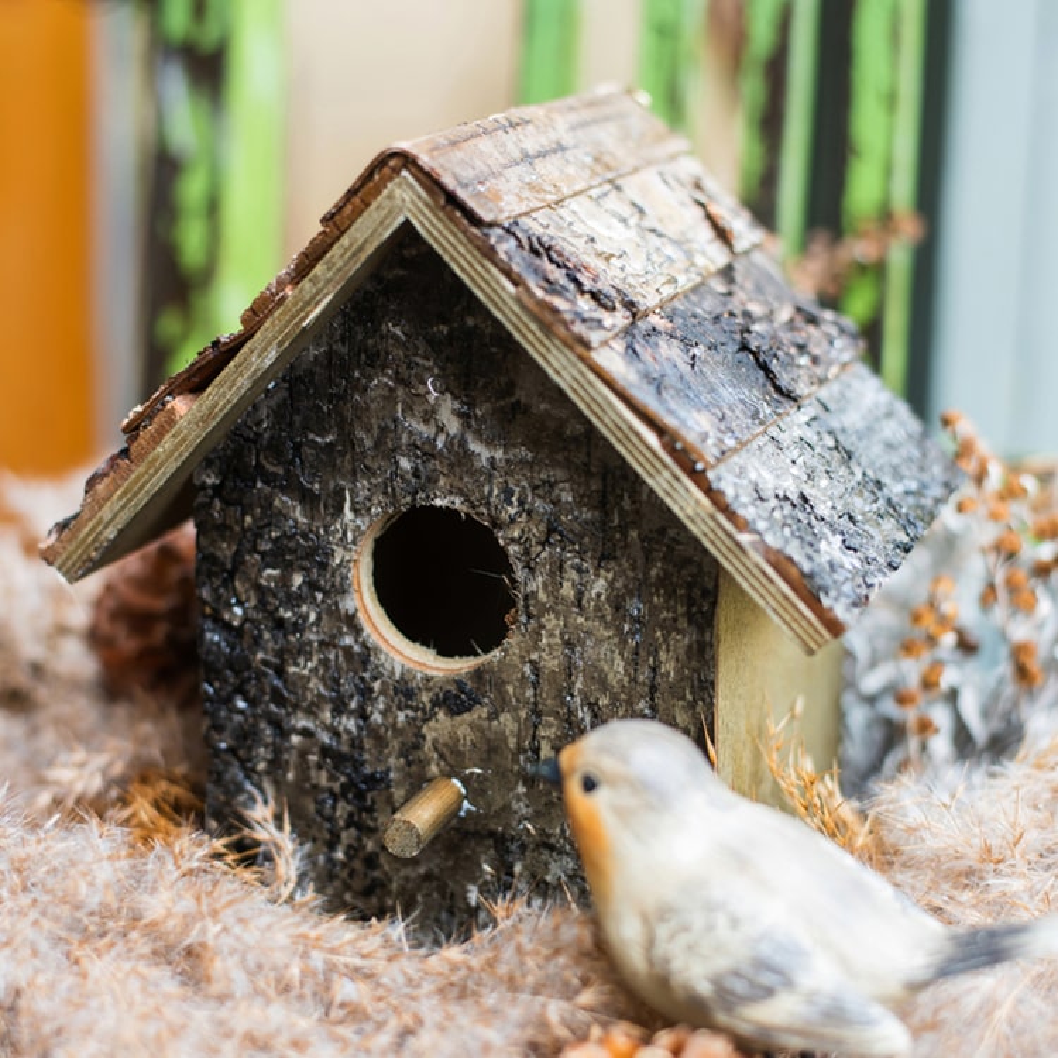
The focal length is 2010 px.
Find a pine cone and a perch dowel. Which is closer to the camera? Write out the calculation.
Pine cone: pixel (151, 622), depth ≈ 51.3 cm
Perch dowel: pixel (423, 817), depth ≈ 40.4 cm
Comparison: 40.4 < 51.3
Closer to the camera: perch dowel
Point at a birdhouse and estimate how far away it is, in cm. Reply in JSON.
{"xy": [511, 495], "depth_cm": 40.4}
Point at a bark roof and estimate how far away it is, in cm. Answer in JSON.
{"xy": [608, 340], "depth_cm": 37.5}
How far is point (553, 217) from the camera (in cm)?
39.3
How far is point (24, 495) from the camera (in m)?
0.617
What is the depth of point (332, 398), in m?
0.412
